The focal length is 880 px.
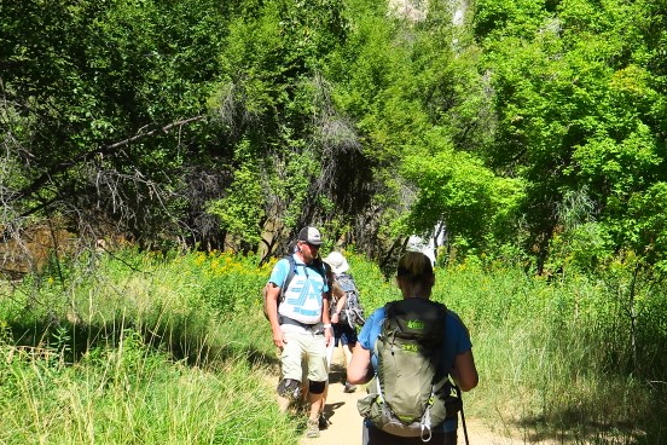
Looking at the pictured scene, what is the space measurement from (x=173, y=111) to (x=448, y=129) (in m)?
10.8

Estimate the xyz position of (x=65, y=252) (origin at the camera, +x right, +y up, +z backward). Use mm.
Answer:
(-2617, -253, -9145)

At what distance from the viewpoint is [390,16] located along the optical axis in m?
21.0

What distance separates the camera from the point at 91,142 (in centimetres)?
814

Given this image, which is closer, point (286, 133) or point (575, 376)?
point (575, 376)

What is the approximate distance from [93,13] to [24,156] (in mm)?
1424

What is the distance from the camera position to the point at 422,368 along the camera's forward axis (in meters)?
4.01

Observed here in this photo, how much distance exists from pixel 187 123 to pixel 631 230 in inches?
287

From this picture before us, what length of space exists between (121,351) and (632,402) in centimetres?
353

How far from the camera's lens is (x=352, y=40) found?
61.7 ft

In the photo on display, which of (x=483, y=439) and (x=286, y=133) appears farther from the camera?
(x=286, y=133)

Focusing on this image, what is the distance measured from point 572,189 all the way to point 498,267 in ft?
5.97

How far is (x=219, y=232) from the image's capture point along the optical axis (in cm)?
1960

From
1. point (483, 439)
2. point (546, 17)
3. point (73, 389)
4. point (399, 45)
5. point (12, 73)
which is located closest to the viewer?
point (73, 389)

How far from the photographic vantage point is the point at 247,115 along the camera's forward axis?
16.6m

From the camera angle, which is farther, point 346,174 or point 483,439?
point 346,174

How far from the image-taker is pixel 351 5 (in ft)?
62.7

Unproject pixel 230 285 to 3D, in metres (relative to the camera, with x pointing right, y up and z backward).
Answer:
(-1.29, -0.78, -11.72)

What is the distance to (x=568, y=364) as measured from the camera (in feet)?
24.4

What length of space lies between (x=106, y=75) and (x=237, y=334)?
132 inches

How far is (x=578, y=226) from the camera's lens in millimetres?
13705

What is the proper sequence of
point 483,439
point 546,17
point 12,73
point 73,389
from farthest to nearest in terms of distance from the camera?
point 546,17, point 12,73, point 483,439, point 73,389

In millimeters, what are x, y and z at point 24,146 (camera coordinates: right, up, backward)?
(-2619, 676, -7827)
